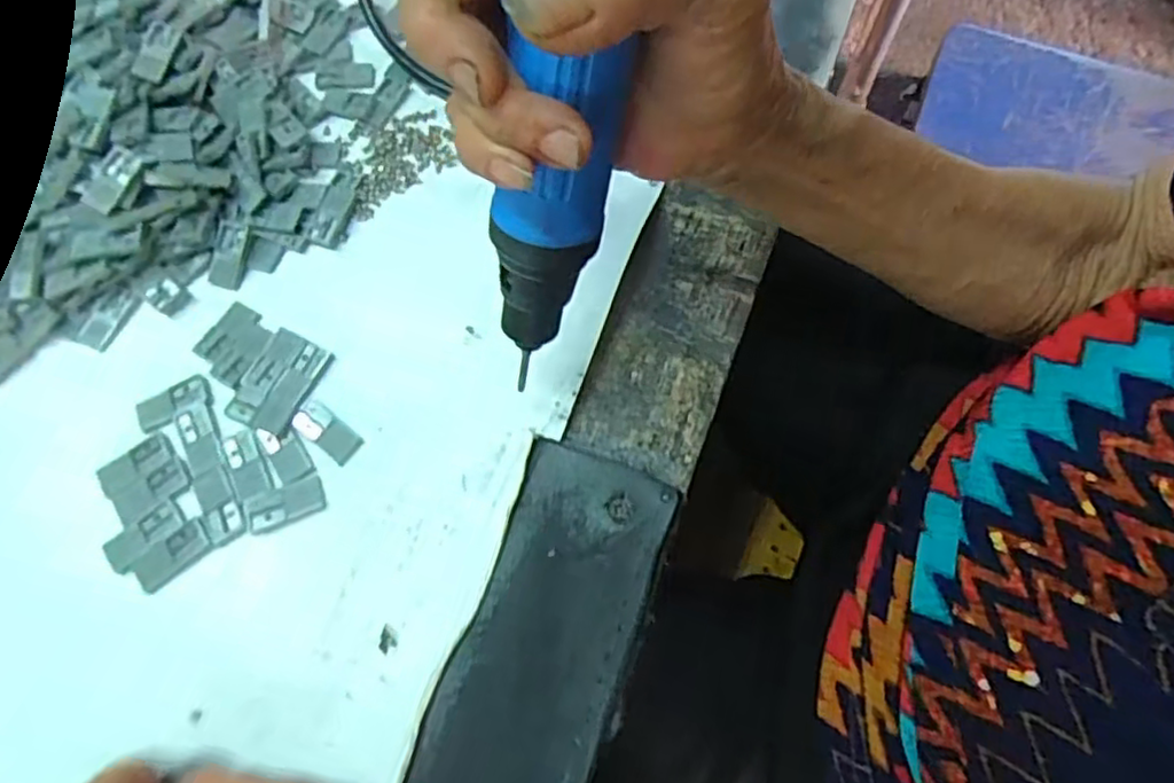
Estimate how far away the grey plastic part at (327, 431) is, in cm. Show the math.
Endpoints: (299, 411), (354, 456)
Actual span ~ 2.8 cm
Span in the image = sqrt((354 - 299)**2 + (456 - 411)**2) = 71 px
Focal length ~ 740 px
Distance = focal length * actual span / span in the image = 740 * 2.8 / 71 = 29.2 cm
